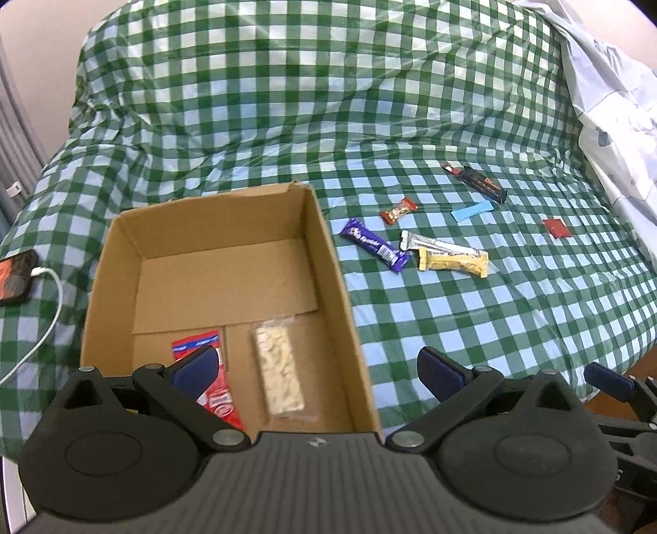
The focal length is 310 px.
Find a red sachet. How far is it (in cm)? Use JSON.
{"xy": [557, 227], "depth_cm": 53.5}
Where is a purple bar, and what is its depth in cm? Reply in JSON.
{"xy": [376, 245], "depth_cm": 47.6}
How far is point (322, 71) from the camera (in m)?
0.53
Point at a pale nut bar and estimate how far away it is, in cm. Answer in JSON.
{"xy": [279, 369], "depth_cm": 32.4}
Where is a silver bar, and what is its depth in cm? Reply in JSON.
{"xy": [435, 245], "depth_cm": 49.2}
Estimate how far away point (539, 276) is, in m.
0.46
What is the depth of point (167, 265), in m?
0.43
